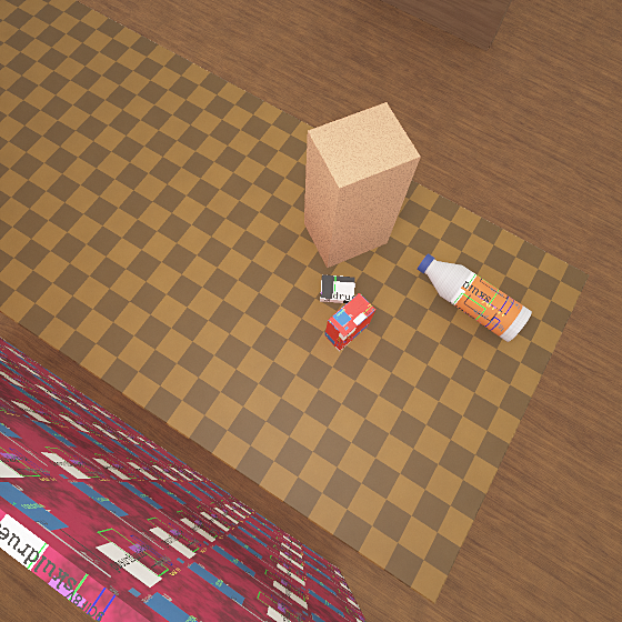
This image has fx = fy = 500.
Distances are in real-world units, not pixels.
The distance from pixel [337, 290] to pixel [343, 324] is 10.3 centimeters.
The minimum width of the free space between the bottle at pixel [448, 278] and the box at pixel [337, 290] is 9.7 centimeters.
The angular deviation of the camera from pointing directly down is 19 degrees.
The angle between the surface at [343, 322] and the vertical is 90 degrees.
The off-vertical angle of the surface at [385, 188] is 0 degrees.
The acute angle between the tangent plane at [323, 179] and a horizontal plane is 90 degrees.
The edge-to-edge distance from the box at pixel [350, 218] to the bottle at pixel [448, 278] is 6.6 centimeters.
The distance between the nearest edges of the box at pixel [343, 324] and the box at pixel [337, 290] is 1.2 centimeters.
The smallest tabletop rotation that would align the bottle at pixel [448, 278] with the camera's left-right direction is 37 degrees.
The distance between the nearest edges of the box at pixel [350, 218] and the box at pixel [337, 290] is 1.7 centimeters.
